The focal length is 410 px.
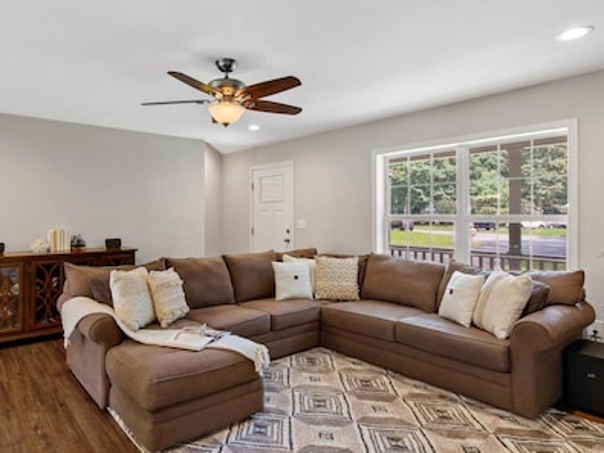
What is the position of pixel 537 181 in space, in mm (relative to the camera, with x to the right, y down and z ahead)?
(2070, -414, 3977)

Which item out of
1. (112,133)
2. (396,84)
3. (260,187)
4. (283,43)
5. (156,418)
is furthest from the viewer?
(260,187)

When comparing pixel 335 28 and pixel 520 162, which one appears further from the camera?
pixel 520 162

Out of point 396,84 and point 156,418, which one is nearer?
point 156,418

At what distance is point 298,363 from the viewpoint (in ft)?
12.2

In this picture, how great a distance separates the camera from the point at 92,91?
343cm

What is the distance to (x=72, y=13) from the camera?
2.07 m

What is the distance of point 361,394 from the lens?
10.4ft

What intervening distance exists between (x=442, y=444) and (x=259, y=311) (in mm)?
1731

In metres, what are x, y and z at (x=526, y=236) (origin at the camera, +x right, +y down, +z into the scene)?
(2.02, 0.08, 4.07)

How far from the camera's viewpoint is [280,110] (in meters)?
3.15

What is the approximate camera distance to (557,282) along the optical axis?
346 centimetres

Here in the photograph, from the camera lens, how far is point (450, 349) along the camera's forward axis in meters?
3.19

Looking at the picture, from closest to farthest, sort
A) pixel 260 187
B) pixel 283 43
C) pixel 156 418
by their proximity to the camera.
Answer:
pixel 156 418, pixel 283 43, pixel 260 187

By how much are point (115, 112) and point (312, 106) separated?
2.14 m

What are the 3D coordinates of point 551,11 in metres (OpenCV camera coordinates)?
(1.35, -1.19, 2.44)

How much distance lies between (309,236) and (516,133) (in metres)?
2.74

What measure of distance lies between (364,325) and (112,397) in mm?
2138

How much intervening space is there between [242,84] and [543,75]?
2.49 meters

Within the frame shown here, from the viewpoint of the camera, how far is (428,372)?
3.36m

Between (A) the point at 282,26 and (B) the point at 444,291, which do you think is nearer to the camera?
(A) the point at 282,26

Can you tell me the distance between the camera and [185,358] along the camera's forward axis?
2389 mm

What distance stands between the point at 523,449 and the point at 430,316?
127cm
